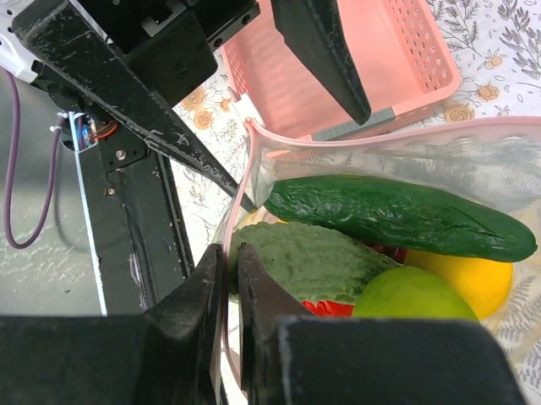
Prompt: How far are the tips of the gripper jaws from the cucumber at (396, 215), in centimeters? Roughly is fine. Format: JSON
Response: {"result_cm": 8}

